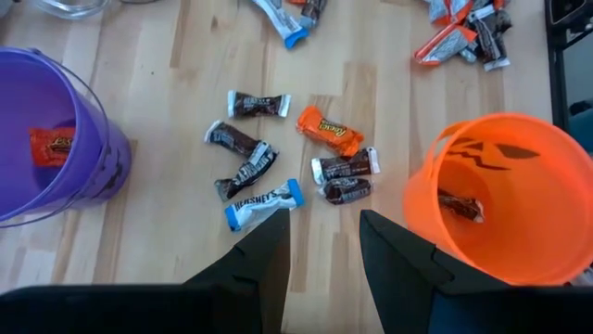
In a mirrored copy of this image, which would be further right, the orange cup or the dark brown milk-chocolate wrapper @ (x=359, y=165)?
A) the orange cup B) the dark brown milk-chocolate wrapper
-> B
Would a small rightward step of the gripper, as seen by the wrist camera, shrink its side-to-side gap to the orange cup?
A) no B) yes
-> B
Viewing the camera frame correctly, on which side of the gripper is the dark brown milk-chocolate wrapper, left or right?
A) left B) right
-> B
